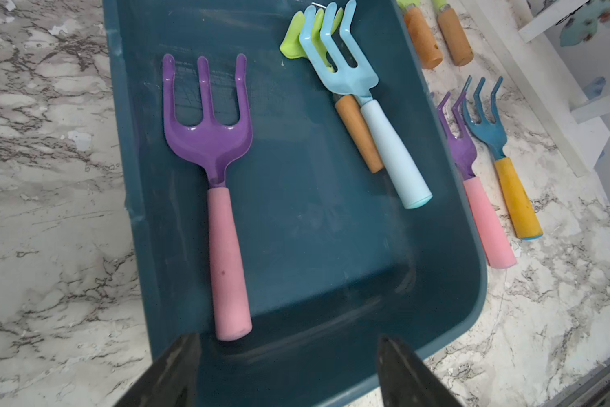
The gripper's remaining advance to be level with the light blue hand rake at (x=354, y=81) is 0.23 m.
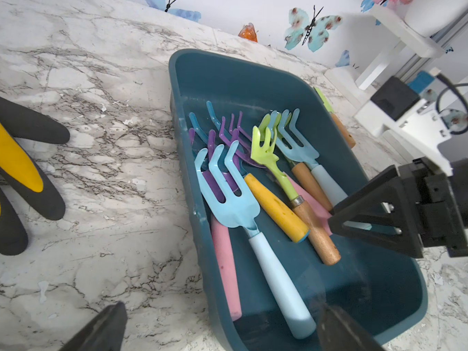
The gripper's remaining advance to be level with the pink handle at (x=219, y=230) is 0.13 m.
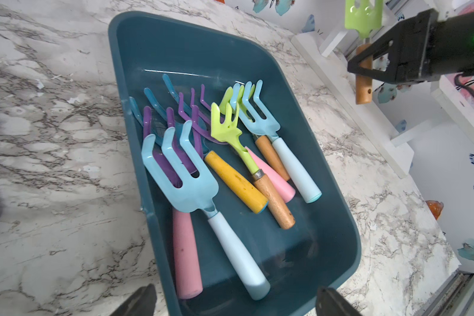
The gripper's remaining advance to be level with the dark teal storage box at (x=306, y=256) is 0.15 m.
